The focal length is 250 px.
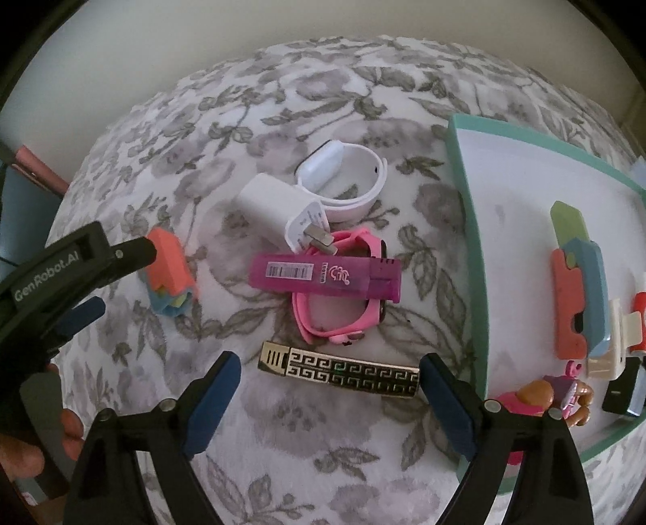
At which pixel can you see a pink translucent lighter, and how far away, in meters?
(327, 279), 0.116 meters

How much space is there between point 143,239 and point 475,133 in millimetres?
238

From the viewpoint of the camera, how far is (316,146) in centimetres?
17.4

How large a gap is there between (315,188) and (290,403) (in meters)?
0.134

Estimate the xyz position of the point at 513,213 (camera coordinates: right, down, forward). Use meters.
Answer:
(0.126, -0.049, 0.129)

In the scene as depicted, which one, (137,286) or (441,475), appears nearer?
(441,475)

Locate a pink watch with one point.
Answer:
(343, 319)

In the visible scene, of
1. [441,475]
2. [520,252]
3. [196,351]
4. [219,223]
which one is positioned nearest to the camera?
[441,475]

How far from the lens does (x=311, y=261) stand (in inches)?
4.75

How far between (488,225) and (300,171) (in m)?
0.121

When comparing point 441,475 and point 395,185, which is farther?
point 395,185

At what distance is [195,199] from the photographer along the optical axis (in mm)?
186

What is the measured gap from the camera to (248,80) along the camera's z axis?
23.7cm

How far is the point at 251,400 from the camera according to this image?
0.440 feet

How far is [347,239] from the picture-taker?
0.133m

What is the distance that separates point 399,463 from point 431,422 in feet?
0.098

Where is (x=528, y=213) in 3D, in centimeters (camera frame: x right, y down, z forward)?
(14.1, -5.0, 12.7)

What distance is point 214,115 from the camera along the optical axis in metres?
0.224

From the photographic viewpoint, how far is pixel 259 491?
0.380ft
